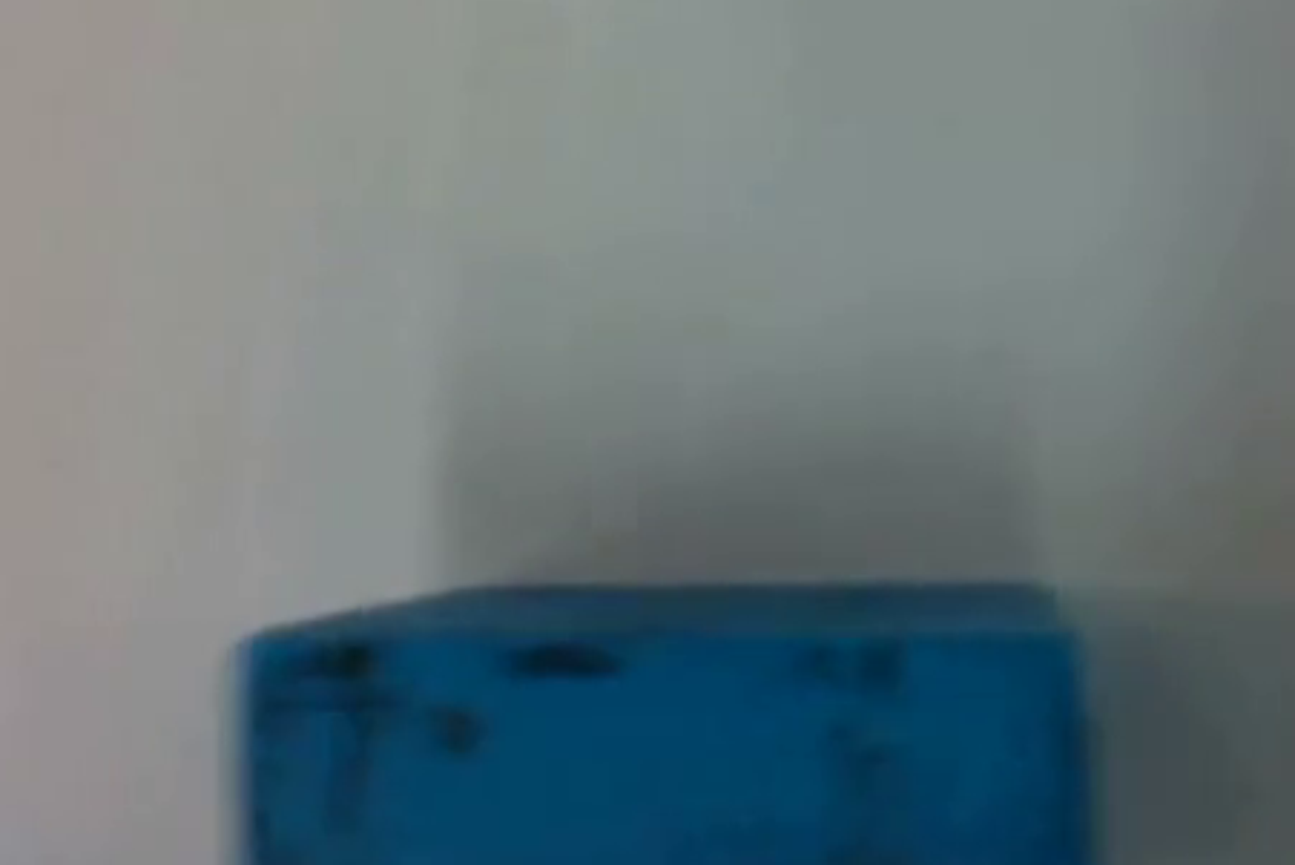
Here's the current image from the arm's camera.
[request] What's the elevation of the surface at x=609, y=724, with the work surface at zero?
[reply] 5.3 centimetres.
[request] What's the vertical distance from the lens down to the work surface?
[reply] 15.8 centimetres.
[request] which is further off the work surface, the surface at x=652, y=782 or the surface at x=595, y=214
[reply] The surface at x=652, y=782.
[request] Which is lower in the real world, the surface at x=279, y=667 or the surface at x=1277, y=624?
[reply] The surface at x=1277, y=624.
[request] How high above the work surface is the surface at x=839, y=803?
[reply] 5.3 centimetres.
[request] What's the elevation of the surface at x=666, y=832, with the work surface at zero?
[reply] 5.3 centimetres.
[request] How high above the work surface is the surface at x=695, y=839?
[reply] 5.3 centimetres.
